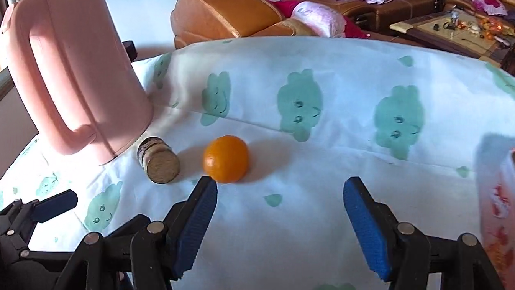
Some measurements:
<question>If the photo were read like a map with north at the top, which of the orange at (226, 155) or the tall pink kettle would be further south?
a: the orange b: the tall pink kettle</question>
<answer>a</answer>
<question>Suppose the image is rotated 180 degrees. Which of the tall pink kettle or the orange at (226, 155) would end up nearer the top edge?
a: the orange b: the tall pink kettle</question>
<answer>a</answer>
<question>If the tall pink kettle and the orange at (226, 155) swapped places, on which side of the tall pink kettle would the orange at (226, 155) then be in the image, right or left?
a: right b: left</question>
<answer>b</answer>
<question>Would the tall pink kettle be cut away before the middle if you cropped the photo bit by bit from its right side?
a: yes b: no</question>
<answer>b</answer>
